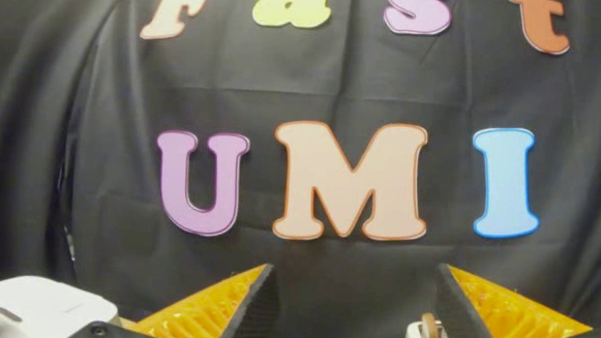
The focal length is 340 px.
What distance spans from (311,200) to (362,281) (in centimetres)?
26.8

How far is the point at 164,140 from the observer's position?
0.890m

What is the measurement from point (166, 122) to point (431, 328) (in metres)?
0.867

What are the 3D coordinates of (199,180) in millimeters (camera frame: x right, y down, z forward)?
(-273, 39, 868)

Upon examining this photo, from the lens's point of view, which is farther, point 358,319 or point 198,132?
point 198,132

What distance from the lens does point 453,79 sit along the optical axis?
0.817 m

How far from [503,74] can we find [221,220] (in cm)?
90.2

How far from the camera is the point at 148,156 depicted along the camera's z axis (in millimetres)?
898

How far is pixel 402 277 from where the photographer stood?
0.773 m

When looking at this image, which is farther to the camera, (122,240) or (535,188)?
(122,240)

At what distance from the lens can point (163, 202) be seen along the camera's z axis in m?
0.872

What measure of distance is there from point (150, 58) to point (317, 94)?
22.81 inches

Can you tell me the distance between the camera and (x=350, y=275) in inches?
31.15

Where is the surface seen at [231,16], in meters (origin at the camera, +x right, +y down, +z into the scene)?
(-0.235, -0.520, 0.915)

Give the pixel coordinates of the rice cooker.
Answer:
(27,310)

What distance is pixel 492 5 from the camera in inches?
32.52

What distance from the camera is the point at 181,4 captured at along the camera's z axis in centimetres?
96.2
